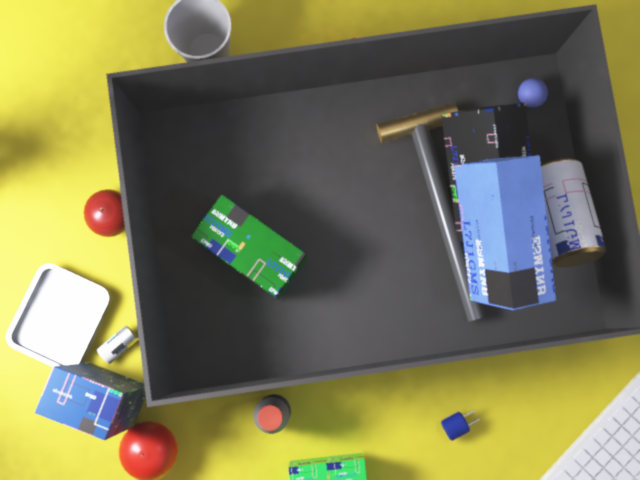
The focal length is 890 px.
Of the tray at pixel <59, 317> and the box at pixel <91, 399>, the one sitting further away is the tray.
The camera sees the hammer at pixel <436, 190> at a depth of 1.200 m.
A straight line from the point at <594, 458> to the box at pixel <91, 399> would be 0.652 m long.
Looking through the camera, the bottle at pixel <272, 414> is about 1.091 m away.
